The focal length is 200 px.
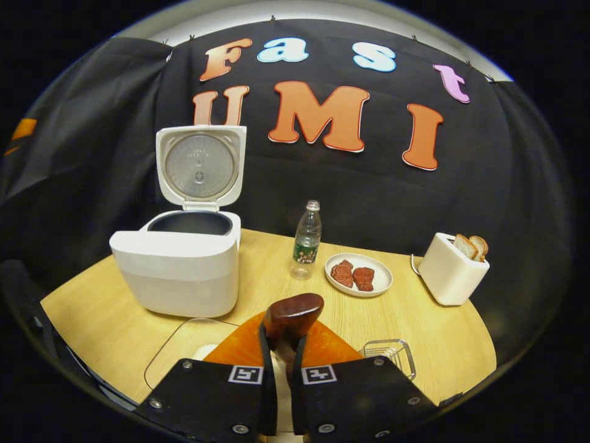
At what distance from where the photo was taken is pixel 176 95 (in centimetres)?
65.5

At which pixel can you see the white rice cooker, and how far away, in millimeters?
(177, 271), 241 millimeters

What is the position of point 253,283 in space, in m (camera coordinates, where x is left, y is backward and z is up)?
(0.103, -0.466, -0.178)

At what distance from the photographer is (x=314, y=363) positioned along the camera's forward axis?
2.69 inches

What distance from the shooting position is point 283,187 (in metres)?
0.765

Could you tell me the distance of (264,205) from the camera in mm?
808

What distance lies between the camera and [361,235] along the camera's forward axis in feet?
2.563

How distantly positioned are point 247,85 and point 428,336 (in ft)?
3.593

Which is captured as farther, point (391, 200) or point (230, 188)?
point (391, 200)

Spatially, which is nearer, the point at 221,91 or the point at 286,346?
the point at 286,346

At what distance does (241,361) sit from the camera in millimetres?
67

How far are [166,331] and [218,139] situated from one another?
480 millimetres

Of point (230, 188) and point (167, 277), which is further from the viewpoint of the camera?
point (230, 188)

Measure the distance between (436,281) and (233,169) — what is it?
2.110 feet

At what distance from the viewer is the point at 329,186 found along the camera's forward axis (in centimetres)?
73.2

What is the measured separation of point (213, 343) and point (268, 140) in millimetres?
745

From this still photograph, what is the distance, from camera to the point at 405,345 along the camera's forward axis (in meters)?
0.273

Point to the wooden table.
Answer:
(426, 344)

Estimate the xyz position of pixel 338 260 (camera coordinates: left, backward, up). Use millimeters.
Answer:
(-138, -595, -137)
